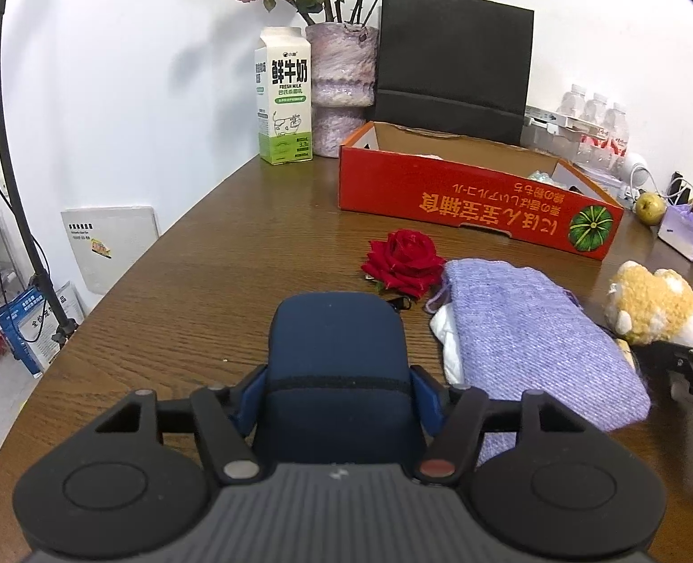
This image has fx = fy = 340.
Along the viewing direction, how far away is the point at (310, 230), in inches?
12.6 inches

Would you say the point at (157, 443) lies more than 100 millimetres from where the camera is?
no

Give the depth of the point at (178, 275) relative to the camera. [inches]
9.8 inches

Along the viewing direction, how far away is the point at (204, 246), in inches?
11.4 inches

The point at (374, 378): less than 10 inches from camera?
yes

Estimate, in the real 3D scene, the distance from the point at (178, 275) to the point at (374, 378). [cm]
19.6 centimetres

